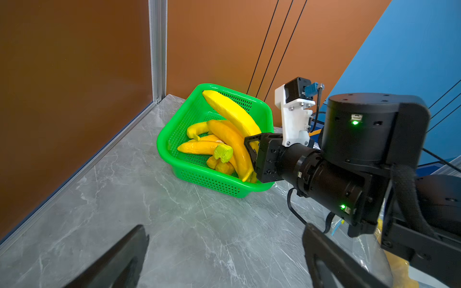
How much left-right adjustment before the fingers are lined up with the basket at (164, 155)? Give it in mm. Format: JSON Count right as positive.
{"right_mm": -115}
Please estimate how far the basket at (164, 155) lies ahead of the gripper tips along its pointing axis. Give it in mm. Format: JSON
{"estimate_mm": 196}
